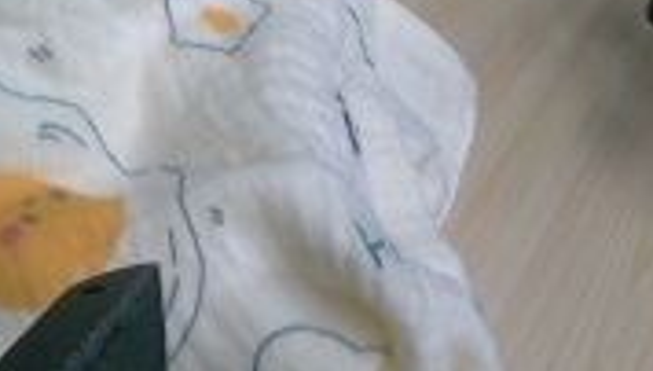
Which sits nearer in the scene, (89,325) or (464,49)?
(89,325)

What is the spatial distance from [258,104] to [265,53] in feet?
0.066

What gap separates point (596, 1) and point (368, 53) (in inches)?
6.63

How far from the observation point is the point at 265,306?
0.500 ft

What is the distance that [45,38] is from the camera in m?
0.180

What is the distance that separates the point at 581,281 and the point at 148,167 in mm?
161

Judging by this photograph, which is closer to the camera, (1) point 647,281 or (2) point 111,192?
(2) point 111,192

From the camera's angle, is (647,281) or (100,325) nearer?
(100,325)

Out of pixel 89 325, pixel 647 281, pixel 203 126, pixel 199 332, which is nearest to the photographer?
pixel 89 325

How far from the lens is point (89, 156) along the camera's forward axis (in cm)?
17.5

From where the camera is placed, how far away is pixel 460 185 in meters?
0.260

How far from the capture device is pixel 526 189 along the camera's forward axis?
0.276 m

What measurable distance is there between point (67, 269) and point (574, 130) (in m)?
0.217

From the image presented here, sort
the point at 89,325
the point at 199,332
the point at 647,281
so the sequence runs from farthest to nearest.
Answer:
the point at 647,281 > the point at 199,332 > the point at 89,325

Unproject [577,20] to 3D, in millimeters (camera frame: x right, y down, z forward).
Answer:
(108, -70, 346)

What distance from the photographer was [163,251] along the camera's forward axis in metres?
0.150

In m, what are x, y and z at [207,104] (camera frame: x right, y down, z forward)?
(-0.026, -0.018, 0.182)

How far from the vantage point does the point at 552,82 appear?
12.37 inches

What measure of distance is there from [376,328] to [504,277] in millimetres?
103

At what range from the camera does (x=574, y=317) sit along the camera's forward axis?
0.259 metres

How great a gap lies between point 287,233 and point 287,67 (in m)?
0.048

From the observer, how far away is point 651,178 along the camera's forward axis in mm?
319

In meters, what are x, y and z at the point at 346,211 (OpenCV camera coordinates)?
(0.004, 0.005, 0.157)
